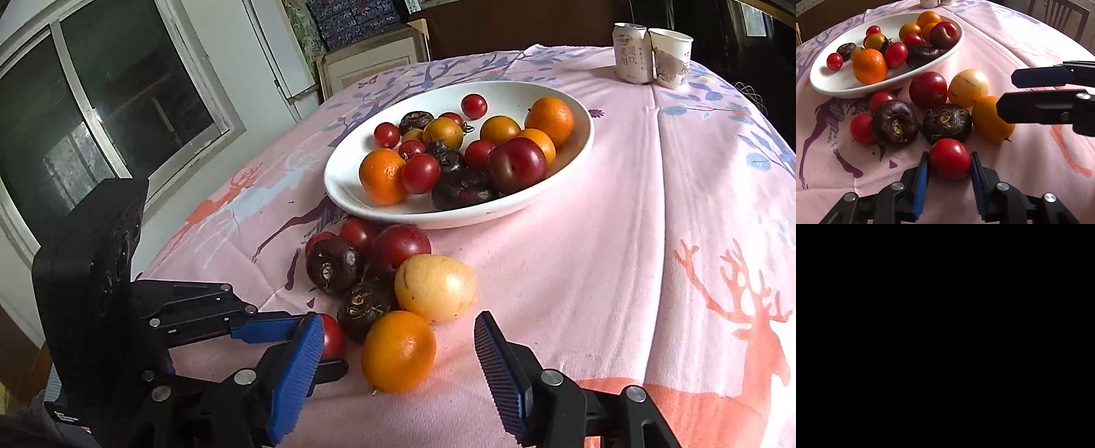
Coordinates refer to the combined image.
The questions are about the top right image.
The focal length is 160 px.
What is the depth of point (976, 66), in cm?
21.2
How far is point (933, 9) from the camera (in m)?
0.414
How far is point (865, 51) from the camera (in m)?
0.148
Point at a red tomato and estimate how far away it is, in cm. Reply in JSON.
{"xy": [949, 158], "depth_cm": 10.4}
